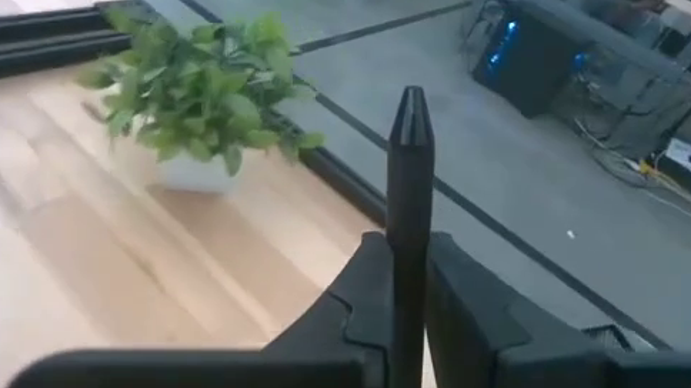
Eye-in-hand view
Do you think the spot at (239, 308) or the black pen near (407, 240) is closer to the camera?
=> black pen near (407, 240)
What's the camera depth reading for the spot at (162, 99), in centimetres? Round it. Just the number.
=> 32
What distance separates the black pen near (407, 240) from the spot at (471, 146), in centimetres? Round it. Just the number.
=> 227
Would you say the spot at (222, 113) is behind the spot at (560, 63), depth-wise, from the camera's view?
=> No
